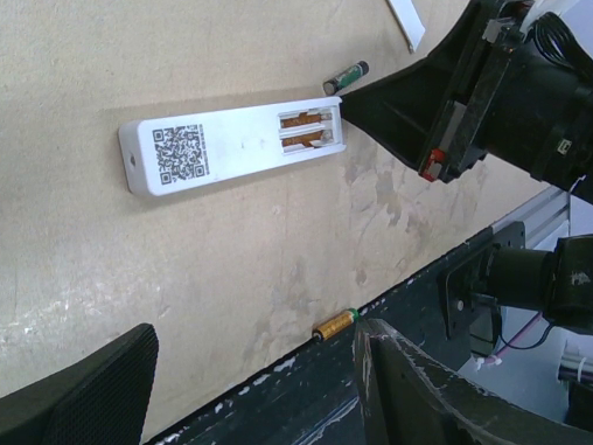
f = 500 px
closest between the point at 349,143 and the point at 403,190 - The point at 349,143
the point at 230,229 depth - 29.2 centimeters
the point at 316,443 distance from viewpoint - 35.2 centimeters
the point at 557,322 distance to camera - 46.1 centimeters
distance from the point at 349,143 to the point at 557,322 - 26.9 centimeters
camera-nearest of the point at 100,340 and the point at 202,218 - The point at 100,340
